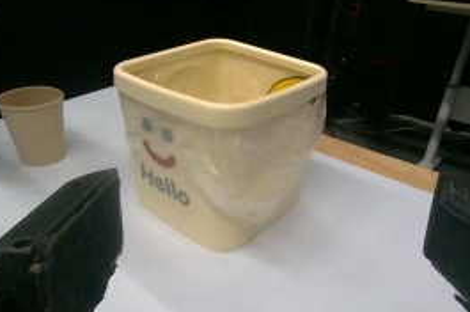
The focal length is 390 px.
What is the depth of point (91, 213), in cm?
7.8
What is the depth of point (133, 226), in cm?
39.2
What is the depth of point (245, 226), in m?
0.359
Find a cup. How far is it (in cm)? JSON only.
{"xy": [41, 148], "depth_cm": 47.0}
